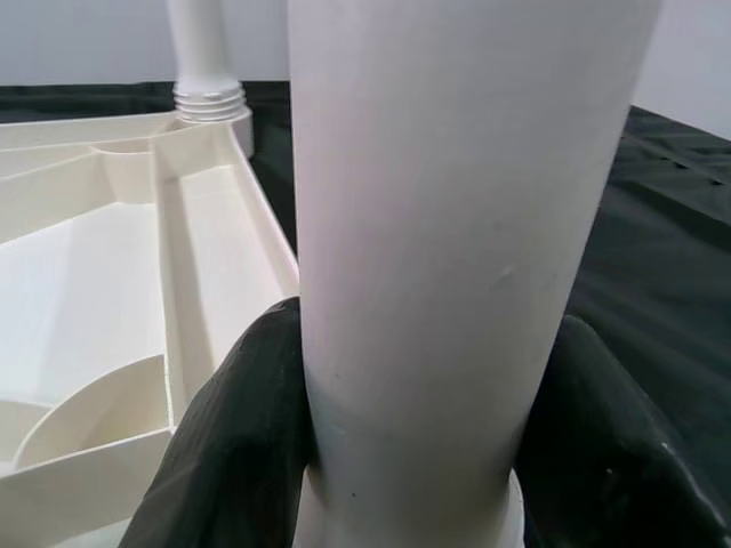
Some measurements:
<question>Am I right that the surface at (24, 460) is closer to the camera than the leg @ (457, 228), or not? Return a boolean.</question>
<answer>false</answer>
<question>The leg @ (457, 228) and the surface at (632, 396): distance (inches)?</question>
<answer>1.4in</answer>
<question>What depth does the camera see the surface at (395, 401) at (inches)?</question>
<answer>2.3in</answer>
